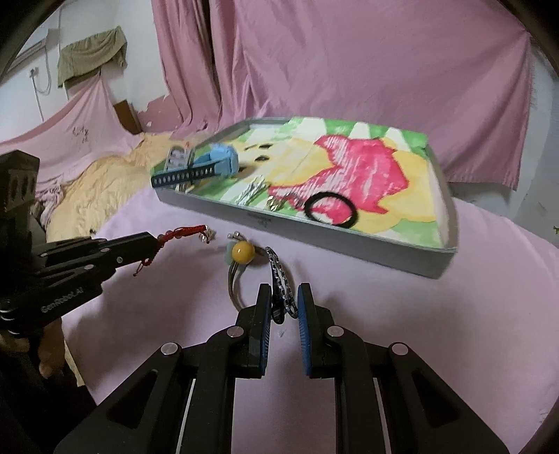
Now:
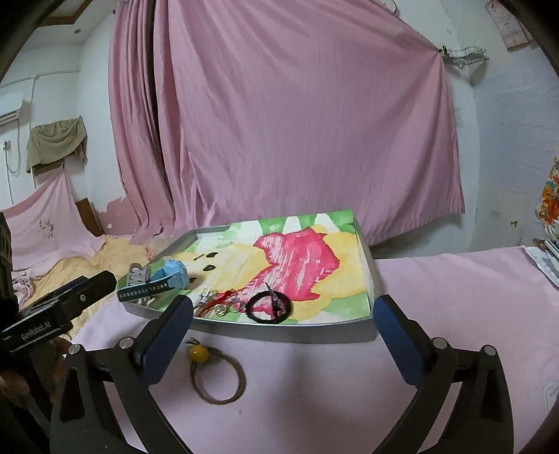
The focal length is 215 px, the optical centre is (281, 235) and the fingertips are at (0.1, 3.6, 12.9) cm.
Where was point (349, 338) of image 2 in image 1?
[417, 269]
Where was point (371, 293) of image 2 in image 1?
[443, 225]
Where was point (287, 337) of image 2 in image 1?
[351, 248]
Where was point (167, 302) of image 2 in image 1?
[210, 191]
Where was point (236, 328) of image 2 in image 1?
[292, 227]
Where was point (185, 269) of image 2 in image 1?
[236, 155]
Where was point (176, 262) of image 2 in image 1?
[226, 146]
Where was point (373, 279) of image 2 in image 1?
[448, 211]
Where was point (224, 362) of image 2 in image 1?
[271, 266]
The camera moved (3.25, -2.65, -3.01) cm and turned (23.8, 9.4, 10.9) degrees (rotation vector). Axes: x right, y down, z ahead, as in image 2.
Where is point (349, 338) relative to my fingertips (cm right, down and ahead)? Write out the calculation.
In image 1: (417, 269)
Lens distortion: too large to triangulate
Depth by eye ≈ 17.3 cm
Right of the camera ≈ 6.3 cm
Down from the camera ≈ 9.4 cm
Offset = (right, down, depth) - fingertips = (6.3, 9.4, 17.3) - (0.1, 3.6, 12.9) = (6.2, 5.8, 4.4) cm
If I closed now, would that point be between the fingertips? no
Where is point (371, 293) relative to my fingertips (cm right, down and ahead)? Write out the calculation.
In image 1: (443, 225)
Lens distortion: too large to triangulate
Depth by eye ≈ 21.5 cm
Right of the camera ≈ 9.9 cm
Down from the camera ≈ 6.3 cm
Offset = (right, down, depth) - fingertips = (9.9, 6.3, 21.5) - (0.1, 3.6, 12.9) = (9.8, 2.7, 8.6) cm
If I closed now, would that point be between the fingertips? no
